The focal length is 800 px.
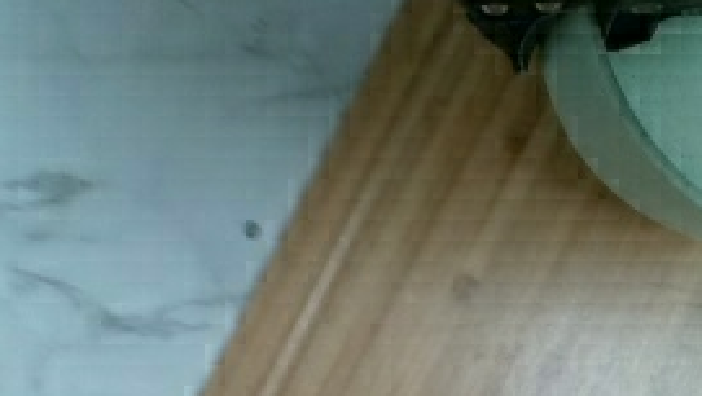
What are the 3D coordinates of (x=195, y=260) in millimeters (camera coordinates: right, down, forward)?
(-58, 23, 300)

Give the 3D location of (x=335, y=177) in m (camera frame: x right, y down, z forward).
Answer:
(-0.005, -0.007, 0.274)

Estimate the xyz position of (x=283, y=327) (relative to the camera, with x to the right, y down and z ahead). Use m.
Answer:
(-0.023, 0.044, 0.273)

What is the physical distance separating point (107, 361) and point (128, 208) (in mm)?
58

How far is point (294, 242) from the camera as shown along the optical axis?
10.82 inches

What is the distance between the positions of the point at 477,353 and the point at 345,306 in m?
0.047

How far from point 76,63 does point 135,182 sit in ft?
0.173

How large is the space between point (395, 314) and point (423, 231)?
29mm

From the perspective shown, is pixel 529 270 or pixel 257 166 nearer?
pixel 529 270

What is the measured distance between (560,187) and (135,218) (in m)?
0.157

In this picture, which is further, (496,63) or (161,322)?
(161,322)

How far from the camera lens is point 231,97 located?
0.304 m

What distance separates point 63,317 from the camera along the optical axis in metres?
0.308

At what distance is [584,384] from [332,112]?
0.130 metres

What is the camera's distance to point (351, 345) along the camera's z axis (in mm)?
269

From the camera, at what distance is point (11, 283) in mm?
313

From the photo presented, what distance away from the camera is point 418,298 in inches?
10.47

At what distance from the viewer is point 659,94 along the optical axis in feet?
0.633

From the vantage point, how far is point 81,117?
314mm

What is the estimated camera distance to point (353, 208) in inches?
10.73

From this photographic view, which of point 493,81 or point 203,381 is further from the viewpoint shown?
point 203,381
